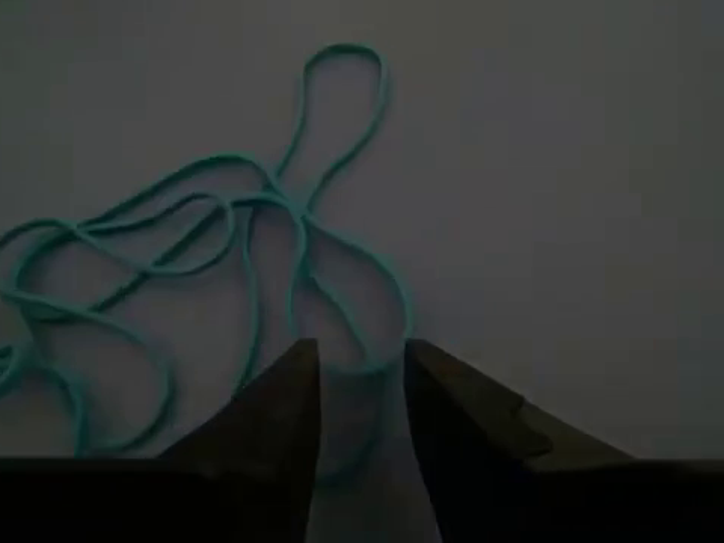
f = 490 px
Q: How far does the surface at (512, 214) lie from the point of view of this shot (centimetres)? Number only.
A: 13.7
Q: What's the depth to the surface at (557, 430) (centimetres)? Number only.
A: 6.8
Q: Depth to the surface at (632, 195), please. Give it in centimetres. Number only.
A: 13.7
